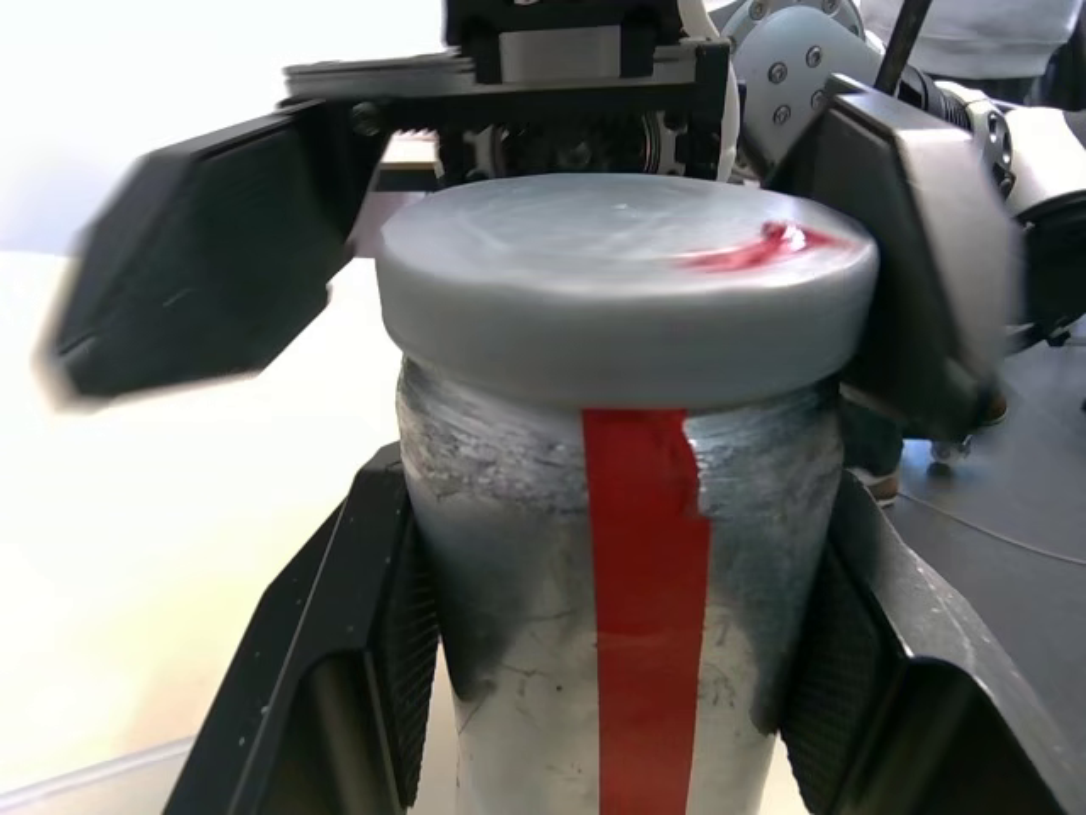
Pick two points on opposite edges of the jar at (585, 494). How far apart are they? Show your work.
Physical span ≈ 4.2 cm
Opposite edges: (411, 494), (834, 494)
Apparent span = 834 - 411 = 423 px
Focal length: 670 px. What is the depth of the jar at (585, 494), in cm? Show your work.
Depth = focal length · physical span / apparent span = 670 · 4.2 / 423 = 6.7 cm
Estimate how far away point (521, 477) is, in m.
0.059
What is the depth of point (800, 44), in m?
0.196
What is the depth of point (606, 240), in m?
0.063
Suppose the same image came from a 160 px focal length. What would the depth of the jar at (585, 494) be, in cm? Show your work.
Depth = focal length · physical span / apparent span = 160 · 4.2 / 423 = 1.6 cm
